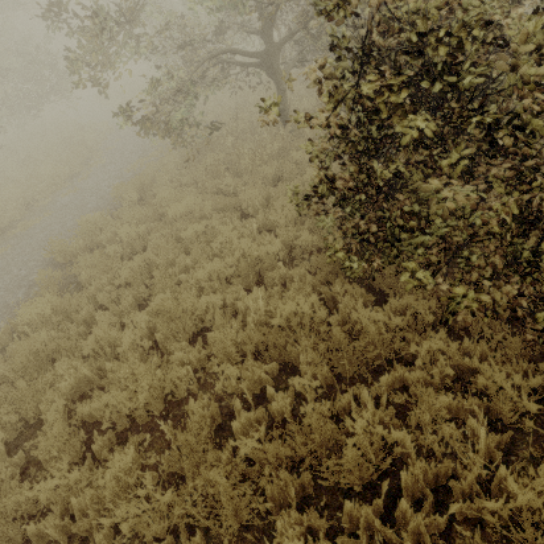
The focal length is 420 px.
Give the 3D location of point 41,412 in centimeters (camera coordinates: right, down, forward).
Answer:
(-312, 186, 581)

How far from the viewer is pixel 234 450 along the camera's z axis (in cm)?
469

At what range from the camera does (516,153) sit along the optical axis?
107 inches

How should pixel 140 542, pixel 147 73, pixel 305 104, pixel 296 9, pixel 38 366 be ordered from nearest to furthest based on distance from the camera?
pixel 140 542 → pixel 38 366 → pixel 305 104 → pixel 296 9 → pixel 147 73

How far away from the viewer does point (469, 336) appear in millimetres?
5076

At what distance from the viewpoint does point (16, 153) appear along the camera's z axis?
18.4 meters

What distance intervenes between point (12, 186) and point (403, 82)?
49.4ft

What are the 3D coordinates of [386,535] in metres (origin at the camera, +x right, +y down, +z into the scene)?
(0.88, 2.02, 3.59)

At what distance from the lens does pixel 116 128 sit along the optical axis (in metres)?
19.9

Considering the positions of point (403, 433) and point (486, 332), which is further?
point (486, 332)

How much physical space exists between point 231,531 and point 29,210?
12.6 m

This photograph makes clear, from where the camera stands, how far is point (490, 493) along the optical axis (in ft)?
12.5

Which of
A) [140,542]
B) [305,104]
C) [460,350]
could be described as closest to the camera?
[140,542]

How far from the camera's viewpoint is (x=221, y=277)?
6.71 meters

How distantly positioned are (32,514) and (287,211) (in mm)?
5360

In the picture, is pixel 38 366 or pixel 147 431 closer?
pixel 147 431

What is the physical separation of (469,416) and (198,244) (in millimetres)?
4866

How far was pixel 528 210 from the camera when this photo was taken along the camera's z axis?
3.68 metres

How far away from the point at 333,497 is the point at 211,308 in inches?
119

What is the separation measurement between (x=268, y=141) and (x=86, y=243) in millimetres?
4950

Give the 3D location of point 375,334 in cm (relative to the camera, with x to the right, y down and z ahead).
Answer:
(113, 66, 482)

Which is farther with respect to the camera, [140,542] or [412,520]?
[140,542]

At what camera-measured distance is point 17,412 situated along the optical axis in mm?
5827
